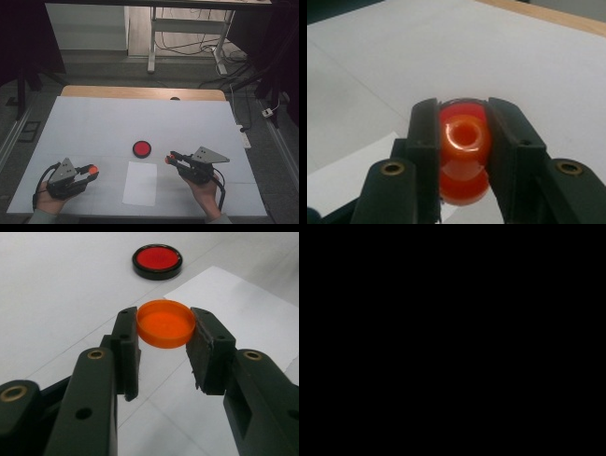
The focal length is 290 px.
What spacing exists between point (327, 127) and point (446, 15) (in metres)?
0.30

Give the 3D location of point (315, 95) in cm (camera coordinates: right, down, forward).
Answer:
(-16.5, -2.0, 32.8)

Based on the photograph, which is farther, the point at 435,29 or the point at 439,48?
the point at 435,29

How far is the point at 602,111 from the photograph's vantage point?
0.944 ft

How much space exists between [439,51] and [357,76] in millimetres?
118

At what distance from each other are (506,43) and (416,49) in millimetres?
128

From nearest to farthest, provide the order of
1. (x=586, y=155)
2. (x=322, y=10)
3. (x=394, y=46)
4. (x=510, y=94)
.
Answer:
1. (x=586, y=155)
2. (x=510, y=94)
3. (x=394, y=46)
4. (x=322, y=10)

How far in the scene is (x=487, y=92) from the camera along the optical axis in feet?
1.05

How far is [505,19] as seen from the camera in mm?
476

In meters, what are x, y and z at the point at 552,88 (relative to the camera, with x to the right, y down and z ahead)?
(0.103, -0.026, 0.321)

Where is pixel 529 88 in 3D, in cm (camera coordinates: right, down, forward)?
(7.9, -2.6, 32.3)

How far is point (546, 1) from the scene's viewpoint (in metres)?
1.72

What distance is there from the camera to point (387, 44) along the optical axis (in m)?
0.42

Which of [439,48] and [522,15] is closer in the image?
[439,48]

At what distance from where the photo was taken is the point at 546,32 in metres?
0.43

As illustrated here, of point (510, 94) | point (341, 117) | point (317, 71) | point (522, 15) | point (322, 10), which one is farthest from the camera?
point (322, 10)

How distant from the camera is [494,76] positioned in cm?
34.5

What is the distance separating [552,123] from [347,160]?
189mm

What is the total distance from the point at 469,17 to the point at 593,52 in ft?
0.67

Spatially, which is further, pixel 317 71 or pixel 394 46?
pixel 394 46

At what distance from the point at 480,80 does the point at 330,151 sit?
17.9 cm

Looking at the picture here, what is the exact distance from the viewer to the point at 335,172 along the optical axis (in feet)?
0.78

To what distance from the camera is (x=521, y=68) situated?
357mm
